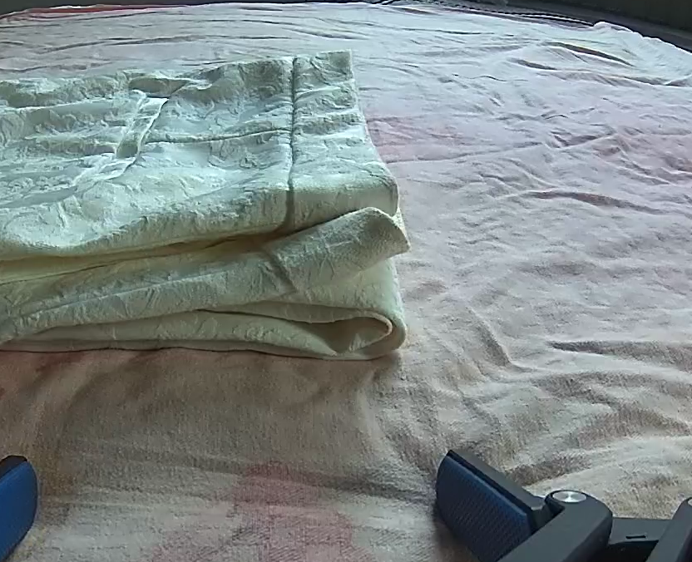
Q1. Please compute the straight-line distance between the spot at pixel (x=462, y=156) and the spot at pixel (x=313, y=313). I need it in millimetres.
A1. 180 mm

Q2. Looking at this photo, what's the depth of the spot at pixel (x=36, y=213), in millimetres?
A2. 164 mm

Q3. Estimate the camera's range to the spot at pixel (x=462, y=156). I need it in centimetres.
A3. 31.6 cm

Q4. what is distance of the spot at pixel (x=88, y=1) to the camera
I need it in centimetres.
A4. 135.0 cm

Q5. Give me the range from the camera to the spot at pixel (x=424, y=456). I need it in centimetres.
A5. 14.6 cm

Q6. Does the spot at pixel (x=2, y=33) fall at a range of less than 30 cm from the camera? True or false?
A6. False

